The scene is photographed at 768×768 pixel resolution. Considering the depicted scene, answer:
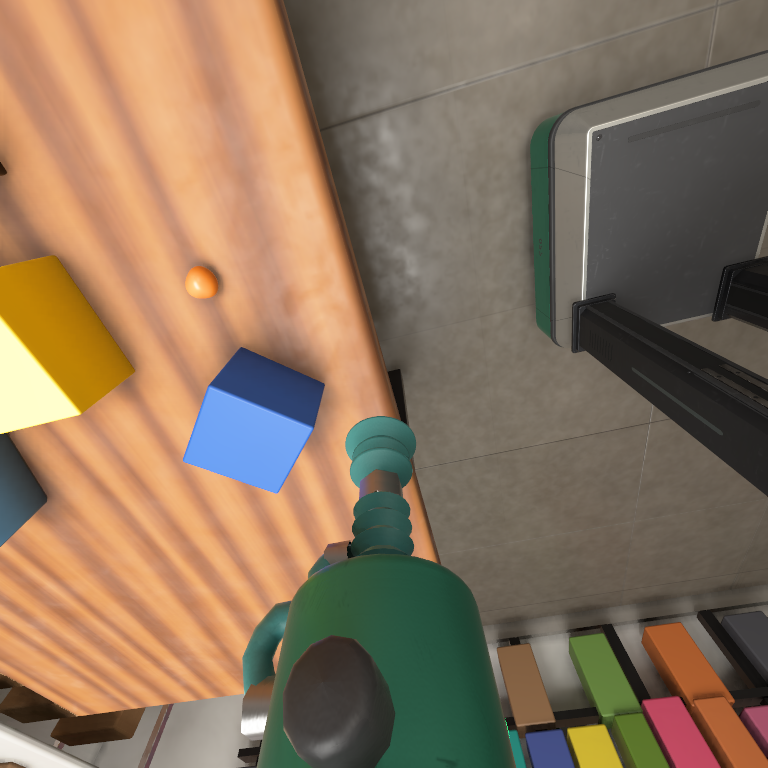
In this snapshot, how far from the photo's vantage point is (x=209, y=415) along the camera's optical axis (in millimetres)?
223

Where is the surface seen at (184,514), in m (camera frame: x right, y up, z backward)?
(-0.203, -0.132, -0.355)

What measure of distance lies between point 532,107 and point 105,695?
1479 mm

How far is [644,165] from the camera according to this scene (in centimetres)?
72.5

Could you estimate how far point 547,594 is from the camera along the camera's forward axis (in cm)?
196.3

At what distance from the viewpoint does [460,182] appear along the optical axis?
952mm

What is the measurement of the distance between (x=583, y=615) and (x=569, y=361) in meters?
1.722

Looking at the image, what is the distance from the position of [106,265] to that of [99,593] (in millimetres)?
412

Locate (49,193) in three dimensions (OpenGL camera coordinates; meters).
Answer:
(-0.203, 0.116, -0.212)

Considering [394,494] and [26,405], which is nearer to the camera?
[394,494]

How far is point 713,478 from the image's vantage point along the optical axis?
5.027 feet

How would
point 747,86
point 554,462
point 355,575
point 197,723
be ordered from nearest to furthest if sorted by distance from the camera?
point 355,575 → point 747,86 → point 554,462 → point 197,723

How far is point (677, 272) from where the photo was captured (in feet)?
2.741

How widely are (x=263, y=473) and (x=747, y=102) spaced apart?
42.66 inches

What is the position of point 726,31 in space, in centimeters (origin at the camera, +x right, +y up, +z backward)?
(79.4, 81.7, -81.0)

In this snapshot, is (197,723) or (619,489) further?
(197,723)

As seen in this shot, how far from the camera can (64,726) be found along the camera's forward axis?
1329 millimetres

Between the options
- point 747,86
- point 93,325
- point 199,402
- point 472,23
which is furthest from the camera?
point 472,23

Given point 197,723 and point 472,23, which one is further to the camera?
point 197,723

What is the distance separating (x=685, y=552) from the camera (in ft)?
5.884

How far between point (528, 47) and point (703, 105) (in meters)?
0.400

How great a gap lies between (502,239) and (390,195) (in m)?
0.349

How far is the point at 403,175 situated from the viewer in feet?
3.089
